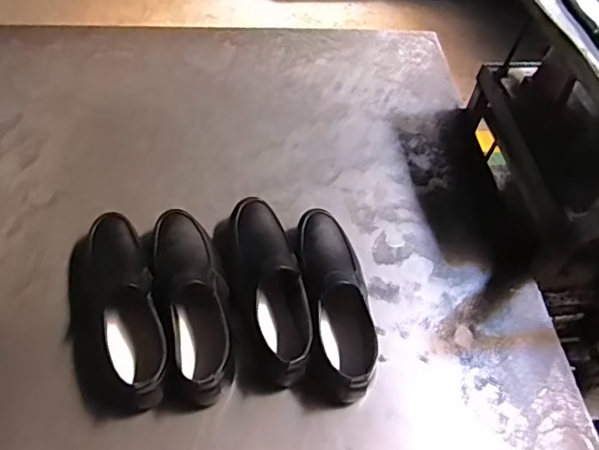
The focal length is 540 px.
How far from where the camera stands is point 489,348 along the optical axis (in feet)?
2.60

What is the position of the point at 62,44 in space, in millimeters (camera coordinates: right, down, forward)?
(-489, -372, 1116)

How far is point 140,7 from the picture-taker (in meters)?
2.37

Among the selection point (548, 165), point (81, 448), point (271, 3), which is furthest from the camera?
point (271, 3)

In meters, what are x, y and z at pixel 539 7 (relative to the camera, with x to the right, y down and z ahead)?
(0.384, -0.347, 0.861)

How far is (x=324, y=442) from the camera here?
0.69m

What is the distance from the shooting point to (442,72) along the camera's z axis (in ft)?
3.83

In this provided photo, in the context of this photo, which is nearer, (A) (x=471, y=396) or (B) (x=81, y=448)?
(B) (x=81, y=448)

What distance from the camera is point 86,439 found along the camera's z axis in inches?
26.30

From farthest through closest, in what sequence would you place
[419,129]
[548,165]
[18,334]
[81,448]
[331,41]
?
[331,41] > [419,129] > [548,165] > [18,334] > [81,448]

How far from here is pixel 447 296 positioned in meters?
0.84

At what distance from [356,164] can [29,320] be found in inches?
22.95

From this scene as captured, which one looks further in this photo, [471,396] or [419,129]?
[419,129]

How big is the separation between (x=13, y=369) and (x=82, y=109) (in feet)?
1.62

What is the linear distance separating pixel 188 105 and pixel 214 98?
5.4cm

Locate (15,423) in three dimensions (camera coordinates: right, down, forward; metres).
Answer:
(-0.356, 0.248, 0.682)

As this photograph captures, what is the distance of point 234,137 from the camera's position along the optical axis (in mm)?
989

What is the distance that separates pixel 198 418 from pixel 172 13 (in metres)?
2.07

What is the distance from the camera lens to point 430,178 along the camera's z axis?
3.208ft

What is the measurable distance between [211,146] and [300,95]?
0.743 ft

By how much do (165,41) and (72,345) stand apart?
2.223ft

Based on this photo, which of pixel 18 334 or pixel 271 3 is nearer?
pixel 18 334

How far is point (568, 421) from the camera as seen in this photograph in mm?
744
